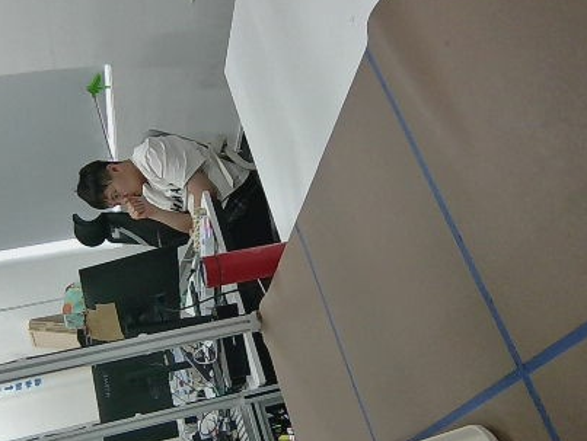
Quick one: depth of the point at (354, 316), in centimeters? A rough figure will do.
96 cm.

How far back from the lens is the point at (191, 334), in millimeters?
1386 mm.

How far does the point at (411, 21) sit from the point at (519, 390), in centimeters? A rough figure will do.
37 cm.

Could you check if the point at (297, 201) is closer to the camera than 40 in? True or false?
False.

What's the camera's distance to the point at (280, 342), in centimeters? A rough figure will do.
134 cm.

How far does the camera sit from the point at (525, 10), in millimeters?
541 mm.

